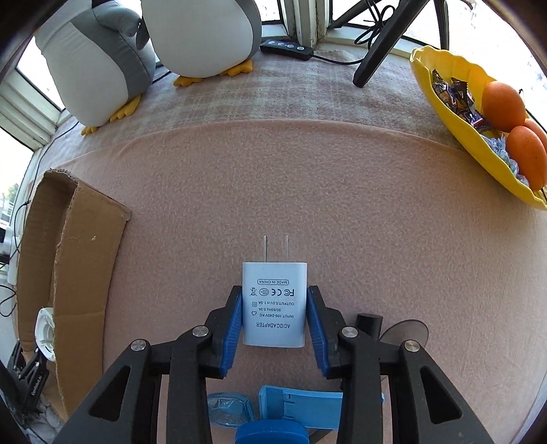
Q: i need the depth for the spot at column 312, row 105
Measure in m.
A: about 0.162 m
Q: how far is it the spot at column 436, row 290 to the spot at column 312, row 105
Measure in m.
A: about 0.183 m
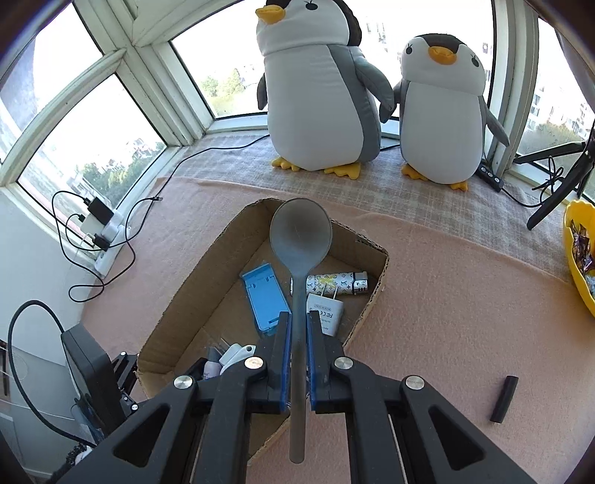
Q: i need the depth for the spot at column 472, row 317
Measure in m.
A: about 0.188 m
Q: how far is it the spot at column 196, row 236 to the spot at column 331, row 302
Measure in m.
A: about 0.252 m
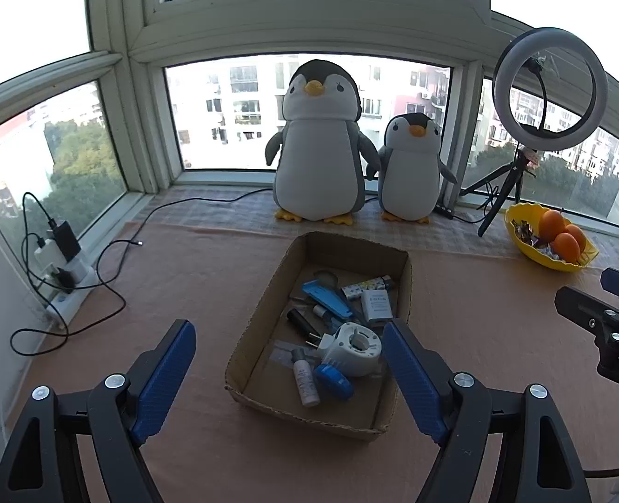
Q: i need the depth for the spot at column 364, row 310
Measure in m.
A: about 0.367 m
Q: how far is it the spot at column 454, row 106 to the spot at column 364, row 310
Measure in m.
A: about 0.441 m
